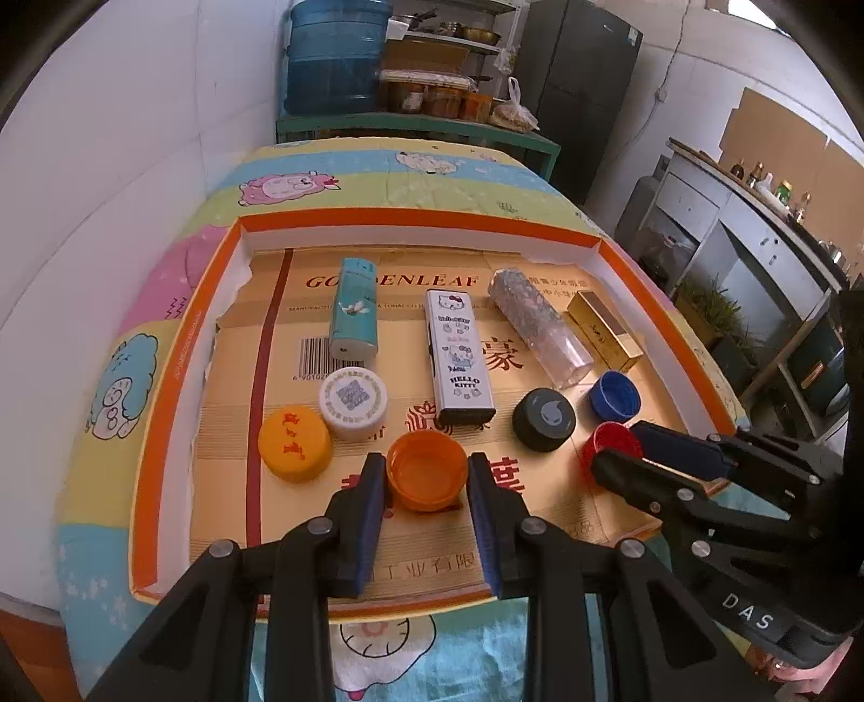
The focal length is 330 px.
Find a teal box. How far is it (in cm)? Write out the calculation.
Position in the image: (352, 323)
Opposite edges: (332, 310), (376, 309)
Apparent span = √((376 - 332)² + (310 - 309)²) = 44 px
Physical span ≈ 2.2 cm
Depth = focal length · physical span / apparent span = 330 · 2.2 / 44 = 16.5 cm
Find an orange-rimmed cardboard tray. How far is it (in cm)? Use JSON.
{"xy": [427, 561], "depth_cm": 11.1}
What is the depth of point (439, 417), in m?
0.14
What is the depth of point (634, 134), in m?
1.34
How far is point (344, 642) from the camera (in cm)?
8.6
